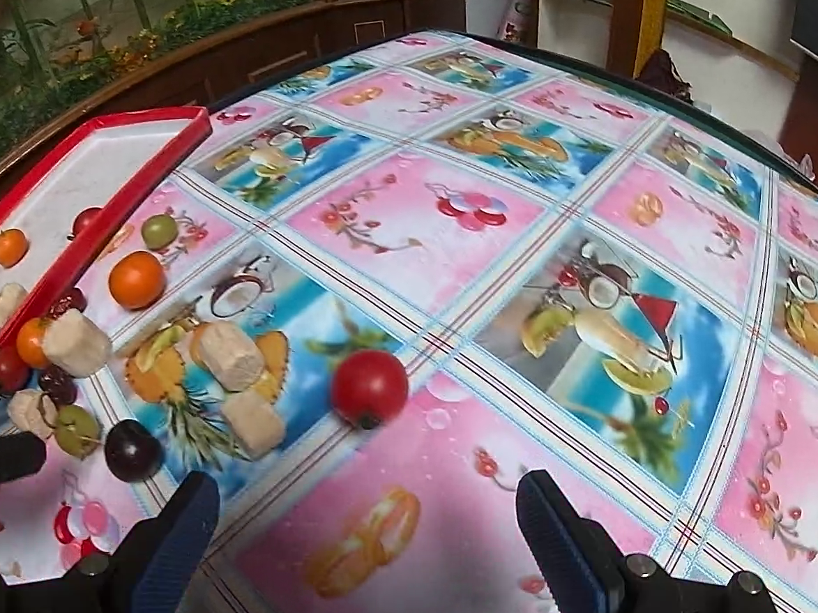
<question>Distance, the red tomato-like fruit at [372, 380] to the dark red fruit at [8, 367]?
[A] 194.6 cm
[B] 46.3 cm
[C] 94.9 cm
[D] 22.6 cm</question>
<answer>[D] 22.6 cm</answer>
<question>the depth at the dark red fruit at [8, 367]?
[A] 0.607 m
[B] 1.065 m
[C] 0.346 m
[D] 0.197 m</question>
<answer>[D] 0.197 m</answer>
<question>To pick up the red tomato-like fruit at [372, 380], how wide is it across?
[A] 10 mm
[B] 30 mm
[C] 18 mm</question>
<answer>[B] 30 mm</answer>
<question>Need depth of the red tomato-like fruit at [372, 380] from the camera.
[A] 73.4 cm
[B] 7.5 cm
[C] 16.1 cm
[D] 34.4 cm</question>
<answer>[C] 16.1 cm</answer>
